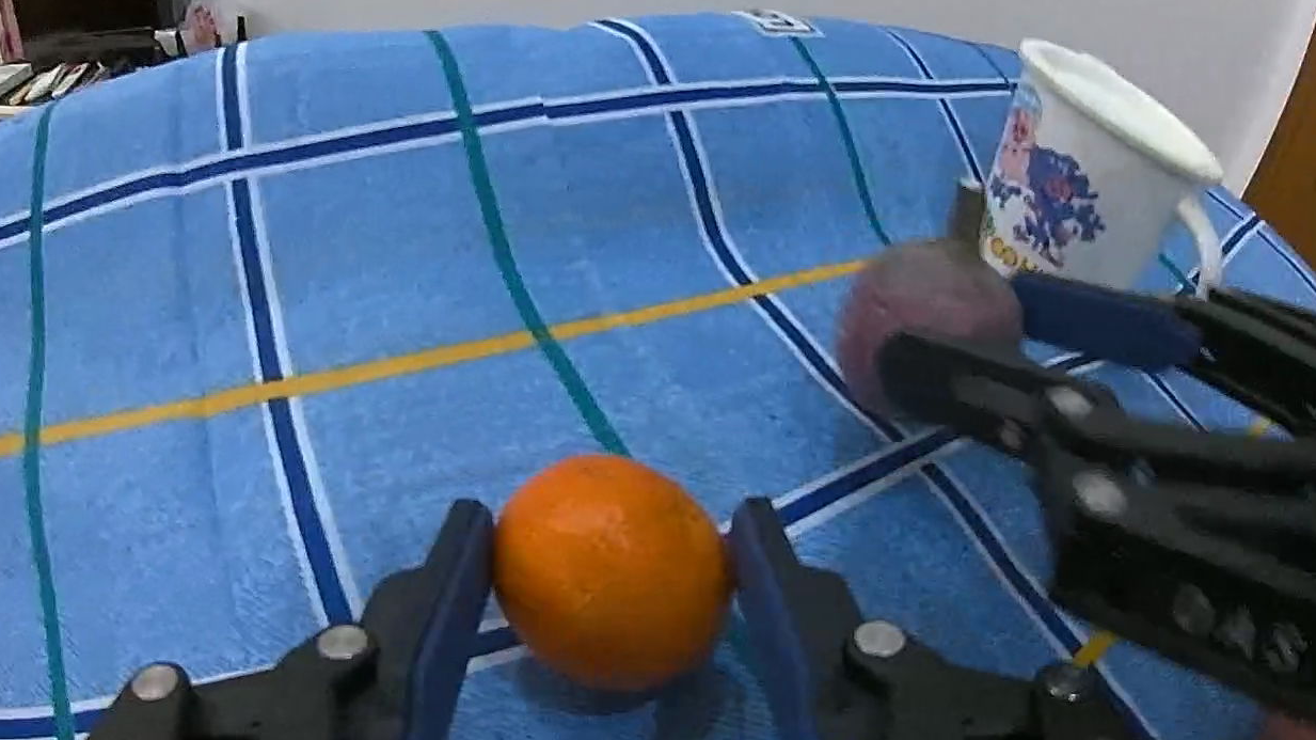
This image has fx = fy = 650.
Operator: If the photo were rotated 180 degrees, which side of the white mug would the orange at (609, 569) be on, left or right?
Robot: Right
Operator: Camera's view: is leftward or rightward the way to push the white mug so it ends up touching the orange at (609, 569)?
Robot: Leftward
